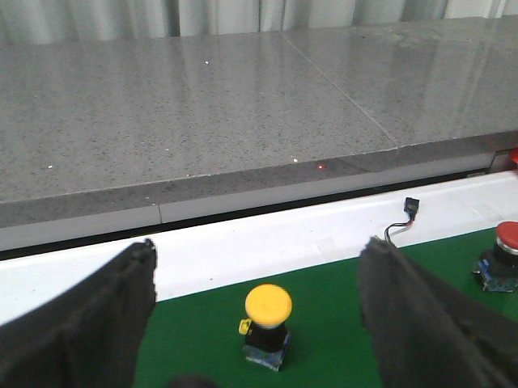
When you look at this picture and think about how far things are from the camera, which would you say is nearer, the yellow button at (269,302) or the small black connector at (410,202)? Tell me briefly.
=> The yellow button.
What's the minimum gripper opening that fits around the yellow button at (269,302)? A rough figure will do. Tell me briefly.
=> Probably around 0.04m.
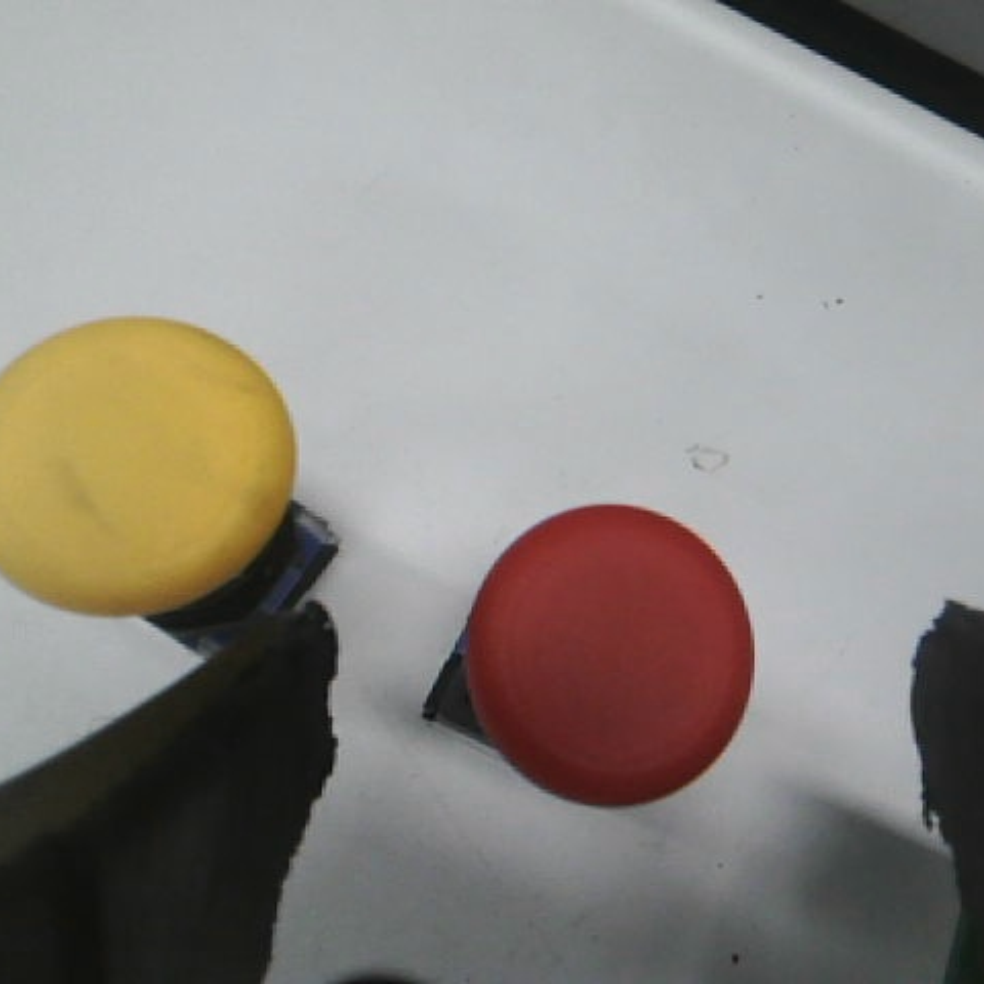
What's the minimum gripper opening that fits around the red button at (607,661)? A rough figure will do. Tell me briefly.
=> Probably around 0.04m.
